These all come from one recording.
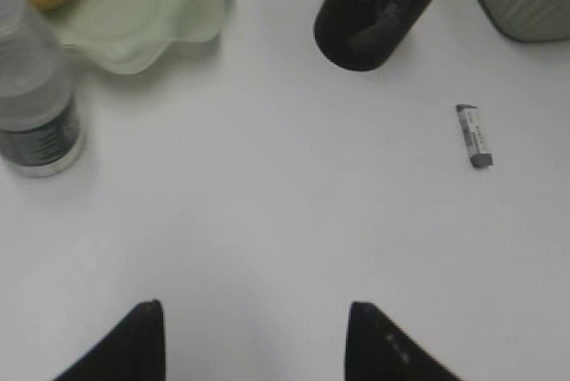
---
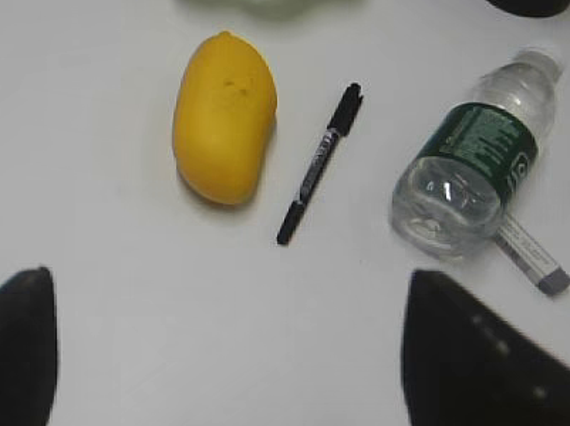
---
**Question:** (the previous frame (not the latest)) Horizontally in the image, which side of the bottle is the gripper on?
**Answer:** Right.

